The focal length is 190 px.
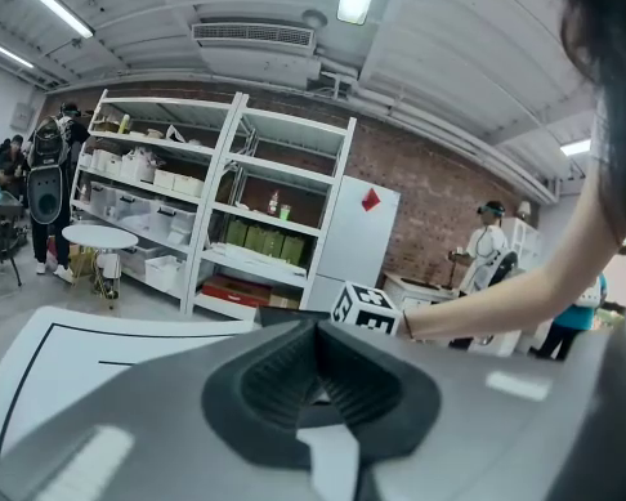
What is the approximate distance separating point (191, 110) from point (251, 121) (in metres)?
0.648

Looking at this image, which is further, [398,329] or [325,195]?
[325,195]

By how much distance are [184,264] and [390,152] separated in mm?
2545

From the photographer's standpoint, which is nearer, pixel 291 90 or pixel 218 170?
pixel 218 170

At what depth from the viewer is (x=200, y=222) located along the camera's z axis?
1.429 metres

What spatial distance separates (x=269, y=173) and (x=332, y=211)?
0.696 m

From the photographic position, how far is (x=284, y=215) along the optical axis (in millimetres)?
1544

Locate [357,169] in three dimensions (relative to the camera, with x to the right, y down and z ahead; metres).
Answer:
(0.519, -0.930, 2.090)

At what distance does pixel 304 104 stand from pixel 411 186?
1631mm

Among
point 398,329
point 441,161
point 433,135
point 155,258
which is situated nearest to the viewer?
point 398,329

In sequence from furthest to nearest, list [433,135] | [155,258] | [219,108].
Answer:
1. [433,135]
2. [155,258]
3. [219,108]

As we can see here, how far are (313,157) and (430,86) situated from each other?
160.8 cm

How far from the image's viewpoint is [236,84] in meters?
1.841

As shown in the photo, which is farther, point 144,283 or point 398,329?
point 144,283

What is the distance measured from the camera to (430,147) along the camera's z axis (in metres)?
2.072

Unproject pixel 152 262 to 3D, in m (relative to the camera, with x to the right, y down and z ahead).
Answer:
(-1.374, 0.135, 1.399)

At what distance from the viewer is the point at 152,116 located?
1674 millimetres

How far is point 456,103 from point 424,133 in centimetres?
57.8

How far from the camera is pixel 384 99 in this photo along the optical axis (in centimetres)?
157.8

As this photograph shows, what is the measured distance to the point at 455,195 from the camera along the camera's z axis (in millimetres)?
2179

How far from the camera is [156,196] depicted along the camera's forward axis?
153.7cm

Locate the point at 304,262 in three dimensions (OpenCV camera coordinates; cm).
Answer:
(-7.8, 11.0, 182.0)

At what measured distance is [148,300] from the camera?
145.9cm
